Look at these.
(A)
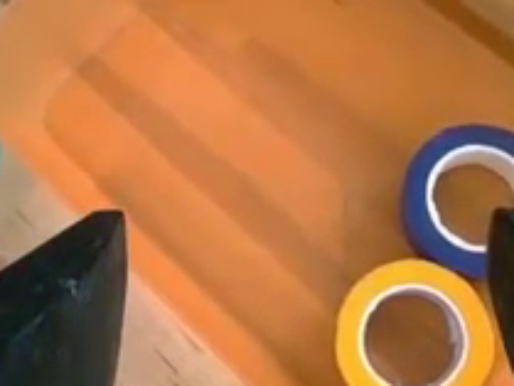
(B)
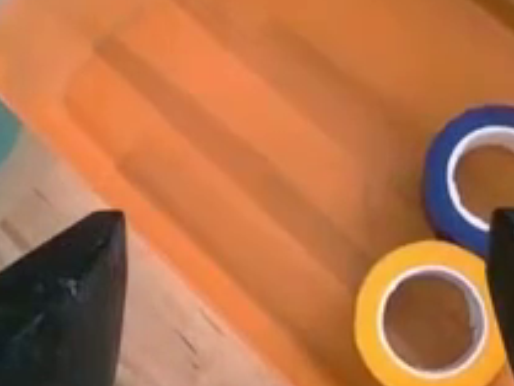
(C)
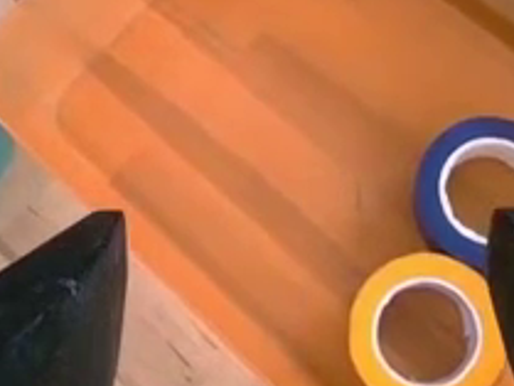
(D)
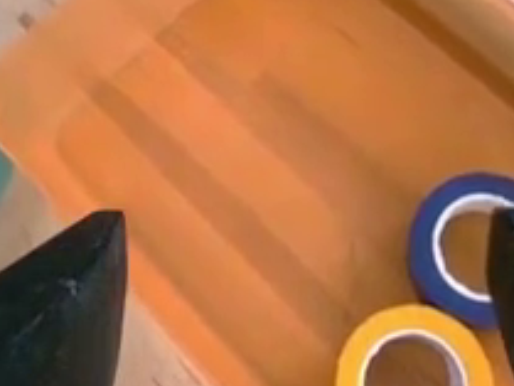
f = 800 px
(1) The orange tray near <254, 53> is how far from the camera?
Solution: Roughly 15.2 inches.
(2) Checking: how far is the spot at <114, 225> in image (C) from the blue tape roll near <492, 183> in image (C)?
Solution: I'd say 10.9 inches.
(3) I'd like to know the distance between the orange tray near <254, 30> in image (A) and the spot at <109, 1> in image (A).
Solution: I'd say 2.8 inches.
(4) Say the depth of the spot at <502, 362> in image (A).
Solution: About 13.1 inches from the camera.
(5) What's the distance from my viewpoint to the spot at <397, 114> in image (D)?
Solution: It's roughly 14.7 inches from the lens.
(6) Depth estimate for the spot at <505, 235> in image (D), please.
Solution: Its depth is about 4.0 inches.
